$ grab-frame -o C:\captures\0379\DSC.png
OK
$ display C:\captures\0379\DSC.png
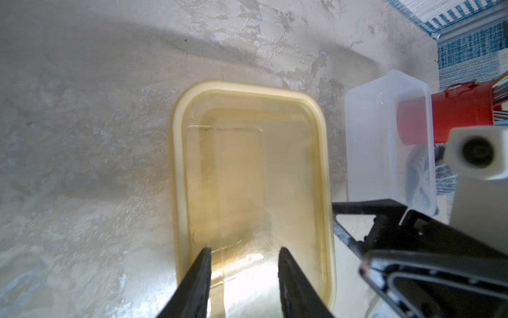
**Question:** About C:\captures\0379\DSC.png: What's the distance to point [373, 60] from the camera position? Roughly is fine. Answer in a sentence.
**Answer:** The camera is separated from point [373, 60] by 13in.

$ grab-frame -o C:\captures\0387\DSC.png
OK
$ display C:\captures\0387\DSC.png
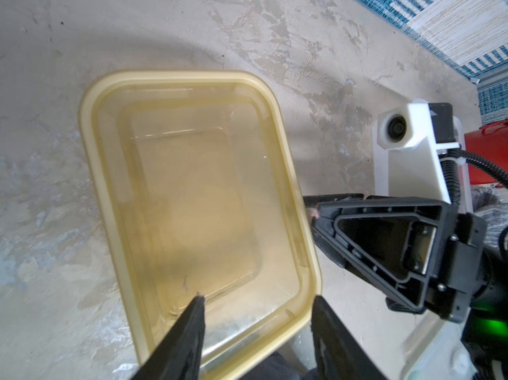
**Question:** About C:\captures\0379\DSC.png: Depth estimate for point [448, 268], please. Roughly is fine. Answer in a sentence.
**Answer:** The camera's distance to point [448, 268] comes out to 4in.

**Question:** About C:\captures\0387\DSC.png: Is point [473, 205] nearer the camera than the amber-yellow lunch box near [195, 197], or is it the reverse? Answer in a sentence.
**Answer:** Depth-wise, of point [473, 205] and the amber-yellow lunch box near [195, 197], the nearer is the amber-yellow lunch box near [195, 197].

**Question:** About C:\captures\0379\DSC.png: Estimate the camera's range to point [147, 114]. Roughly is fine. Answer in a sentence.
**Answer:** The camera depth at point [147, 114] is 6in.

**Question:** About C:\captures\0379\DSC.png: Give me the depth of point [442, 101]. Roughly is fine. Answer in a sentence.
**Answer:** The camera is separated from point [442, 101] by 12in.

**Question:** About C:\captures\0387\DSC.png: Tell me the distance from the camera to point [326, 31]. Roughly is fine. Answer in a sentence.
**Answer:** In camera coordinates, point [326, 31] has a depth of 12in.

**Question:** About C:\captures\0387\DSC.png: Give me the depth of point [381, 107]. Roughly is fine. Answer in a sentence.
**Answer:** Relative to the camera, point [381, 107] sits at a depth of 13in.

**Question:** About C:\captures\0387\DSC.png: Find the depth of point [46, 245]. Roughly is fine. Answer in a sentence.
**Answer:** The camera sees point [46, 245] at a depth of 6in.

